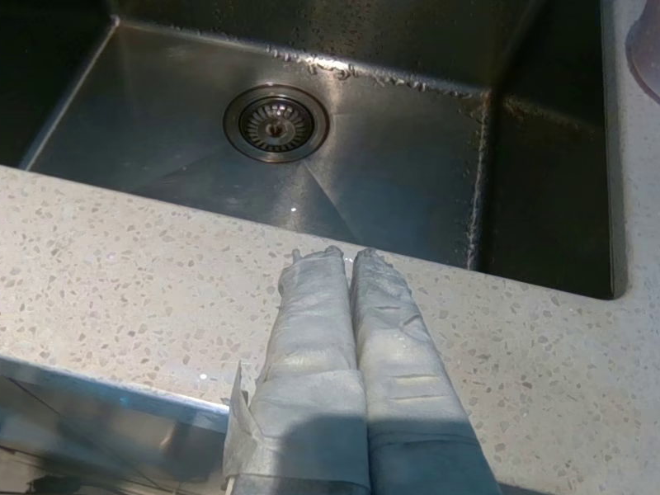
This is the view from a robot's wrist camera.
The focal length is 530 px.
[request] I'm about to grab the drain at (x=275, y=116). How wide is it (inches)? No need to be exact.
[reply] ~5 in.
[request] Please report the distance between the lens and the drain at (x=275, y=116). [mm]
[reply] ~603 mm.
